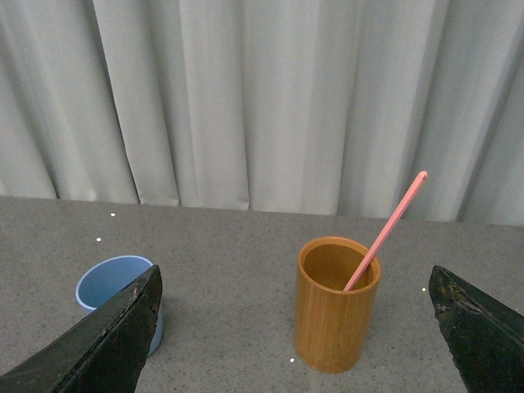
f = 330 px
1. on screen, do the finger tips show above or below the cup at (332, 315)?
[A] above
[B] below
A
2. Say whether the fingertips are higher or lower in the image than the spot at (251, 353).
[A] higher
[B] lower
A
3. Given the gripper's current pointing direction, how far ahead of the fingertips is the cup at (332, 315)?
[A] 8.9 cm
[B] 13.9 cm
B
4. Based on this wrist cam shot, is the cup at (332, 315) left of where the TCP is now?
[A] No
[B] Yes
A
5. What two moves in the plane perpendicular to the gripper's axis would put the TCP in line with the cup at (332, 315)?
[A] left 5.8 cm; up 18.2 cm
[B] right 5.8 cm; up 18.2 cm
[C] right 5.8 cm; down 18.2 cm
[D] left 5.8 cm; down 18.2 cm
C
